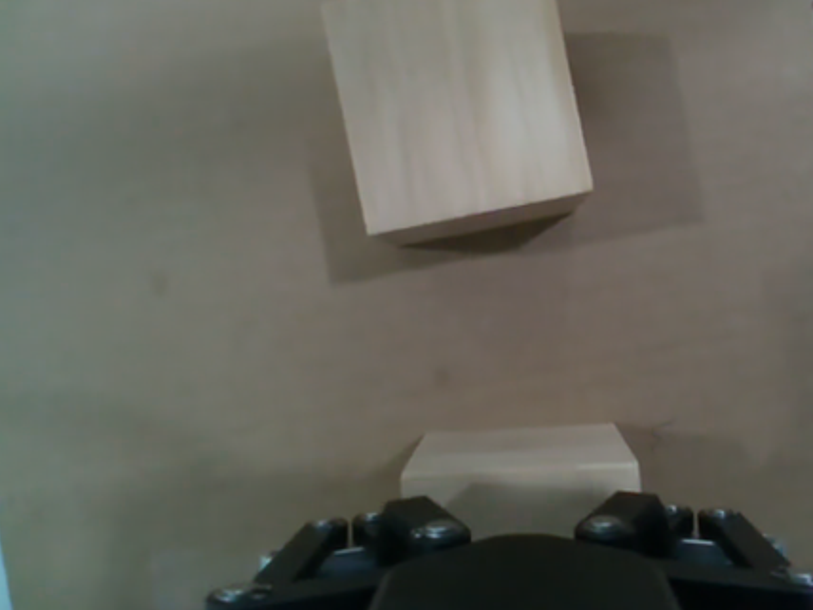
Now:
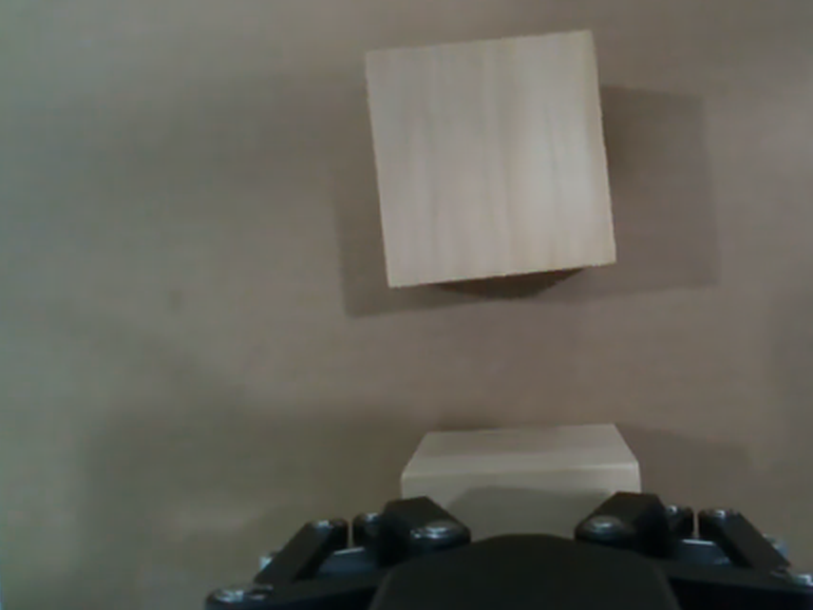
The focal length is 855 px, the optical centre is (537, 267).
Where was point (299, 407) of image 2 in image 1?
[293, 380]
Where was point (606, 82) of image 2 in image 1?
[571, 27]
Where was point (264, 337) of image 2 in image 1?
[253, 312]
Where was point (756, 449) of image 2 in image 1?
[757, 381]
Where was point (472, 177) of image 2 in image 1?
[440, 116]
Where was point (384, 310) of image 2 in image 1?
[371, 274]
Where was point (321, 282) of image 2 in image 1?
[305, 252]
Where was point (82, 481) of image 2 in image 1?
[82, 474]
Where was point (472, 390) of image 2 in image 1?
[465, 347]
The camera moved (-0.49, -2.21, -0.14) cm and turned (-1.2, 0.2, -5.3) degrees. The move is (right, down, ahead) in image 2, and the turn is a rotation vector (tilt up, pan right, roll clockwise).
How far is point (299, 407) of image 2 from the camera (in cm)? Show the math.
Match in image 1: (293, 380)
Lens distortion: small
With the camera's turn undone = (293, 380) rotated by (1.2, -0.2, 5.3) degrees = (282, 339)
Parallax in y = 339 - 407 = -68 px
Pixels from centre = 339 - 267 = 72 px
Depth = (focal length × move down - pixels from centre × move ahead) / parallax = (855 × (-2.21) - 72 × (-0.14)) / (-68) = (-1889.55 - (-10.08)) / (-68) = -1879.47 / (-68) = 27.6 cm
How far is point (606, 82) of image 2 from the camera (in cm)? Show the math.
Match in image 1: (571, 27)
Lens distortion: small
With the camera's turn undone = (571, 27) rotated by (1.2, -0.2, 5.3) degrees = (591, 12)
Parallax in y = 12 - 82 = -70 px
Pixels from centre = 12 - 267 = -255 px
Depth = (focal length × move down - pixels from centre × move ahead) / parallax = (855 × (-2.21) - (-255) × (-0.14)) / (-70) = (-1889.55 - 35.7) / (-70) = -1925.25 / (-70) = 27.5 cm
